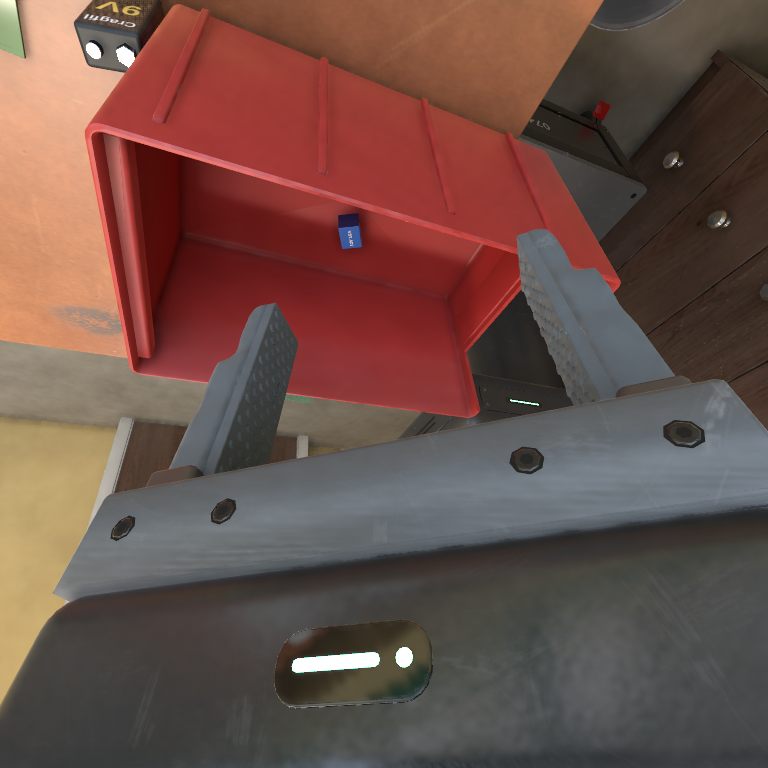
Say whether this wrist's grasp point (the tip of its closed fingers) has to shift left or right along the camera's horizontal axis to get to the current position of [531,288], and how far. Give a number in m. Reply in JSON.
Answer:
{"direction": "right", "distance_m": 0.040}

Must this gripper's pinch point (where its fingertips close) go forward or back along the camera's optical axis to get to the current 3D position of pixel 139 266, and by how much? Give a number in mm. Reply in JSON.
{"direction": "forward", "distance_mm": 45}

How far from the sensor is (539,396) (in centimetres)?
56.0

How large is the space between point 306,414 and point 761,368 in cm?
173.9

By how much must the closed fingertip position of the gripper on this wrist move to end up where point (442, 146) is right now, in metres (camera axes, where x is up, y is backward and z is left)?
(0.093, -0.073, -0.026)

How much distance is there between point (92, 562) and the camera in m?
0.07

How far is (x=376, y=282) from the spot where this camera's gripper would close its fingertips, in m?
0.22

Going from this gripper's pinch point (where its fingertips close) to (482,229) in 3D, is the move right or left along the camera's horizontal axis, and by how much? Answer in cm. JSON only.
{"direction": "right", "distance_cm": 4.0}

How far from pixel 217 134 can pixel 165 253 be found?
14.2 centimetres

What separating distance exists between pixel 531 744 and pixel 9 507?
94.65 inches

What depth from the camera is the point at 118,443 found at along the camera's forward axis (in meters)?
1.95

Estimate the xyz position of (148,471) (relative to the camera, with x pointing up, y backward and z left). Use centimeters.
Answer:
(-40.2, -194.8, 108.1)

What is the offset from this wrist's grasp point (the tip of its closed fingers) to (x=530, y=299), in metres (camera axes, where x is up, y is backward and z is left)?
(-0.006, 0.019, -0.041)

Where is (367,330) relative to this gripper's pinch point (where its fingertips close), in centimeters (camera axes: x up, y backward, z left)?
(1.0, -18.2, 1.7)

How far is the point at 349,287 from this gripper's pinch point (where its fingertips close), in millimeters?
207

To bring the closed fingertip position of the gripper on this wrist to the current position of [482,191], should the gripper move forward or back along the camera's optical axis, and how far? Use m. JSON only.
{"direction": "forward", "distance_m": 0.060}

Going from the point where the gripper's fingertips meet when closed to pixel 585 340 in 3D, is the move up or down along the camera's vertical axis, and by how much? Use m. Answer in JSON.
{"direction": "down", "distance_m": 0.022}

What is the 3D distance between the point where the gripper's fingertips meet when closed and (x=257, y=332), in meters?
0.05

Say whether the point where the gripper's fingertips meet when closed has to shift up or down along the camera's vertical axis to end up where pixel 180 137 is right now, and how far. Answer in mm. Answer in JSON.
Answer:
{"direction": "up", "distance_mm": 54}

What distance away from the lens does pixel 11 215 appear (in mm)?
296
